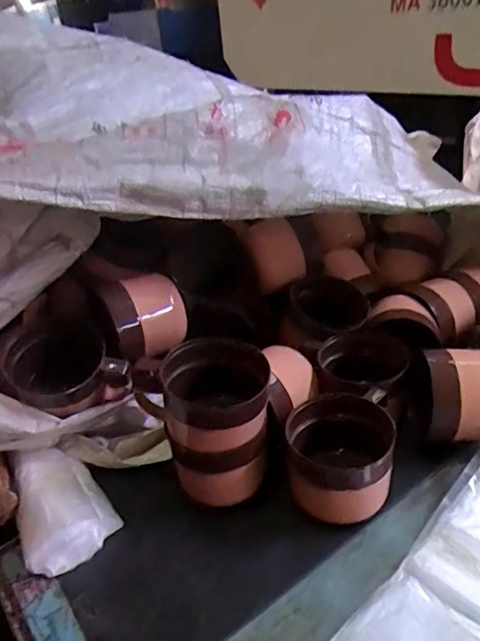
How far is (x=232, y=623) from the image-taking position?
453 millimetres

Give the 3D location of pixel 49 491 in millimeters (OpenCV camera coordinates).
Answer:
(-204, 183, 555)

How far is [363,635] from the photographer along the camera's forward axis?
1.416 feet

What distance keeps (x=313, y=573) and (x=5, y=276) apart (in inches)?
17.85

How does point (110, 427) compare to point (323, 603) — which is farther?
point (110, 427)

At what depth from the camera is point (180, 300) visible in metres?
0.661

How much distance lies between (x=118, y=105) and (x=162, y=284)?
0.340 metres

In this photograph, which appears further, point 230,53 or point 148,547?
point 230,53

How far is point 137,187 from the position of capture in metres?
0.555

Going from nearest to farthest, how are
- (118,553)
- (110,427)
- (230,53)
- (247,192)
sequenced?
(118,553) → (247,192) → (110,427) → (230,53)

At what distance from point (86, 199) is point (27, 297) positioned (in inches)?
5.74

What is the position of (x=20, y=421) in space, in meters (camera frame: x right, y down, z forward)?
(-0.237, 0.109, 0.560)

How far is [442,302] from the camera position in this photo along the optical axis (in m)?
0.702

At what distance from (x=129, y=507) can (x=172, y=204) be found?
335mm

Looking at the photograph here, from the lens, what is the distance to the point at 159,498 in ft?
1.872

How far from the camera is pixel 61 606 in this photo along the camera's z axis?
0.484 meters

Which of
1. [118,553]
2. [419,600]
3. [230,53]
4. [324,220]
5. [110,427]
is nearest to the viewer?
[419,600]

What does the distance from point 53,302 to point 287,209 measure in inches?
11.52

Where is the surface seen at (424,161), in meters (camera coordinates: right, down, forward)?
(0.357, -0.306, 1.003)

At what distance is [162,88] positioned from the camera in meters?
0.863

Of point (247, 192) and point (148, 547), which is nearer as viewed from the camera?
point (148, 547)

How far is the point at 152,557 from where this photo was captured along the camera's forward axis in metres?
0.513

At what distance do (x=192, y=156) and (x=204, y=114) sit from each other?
0.151ft
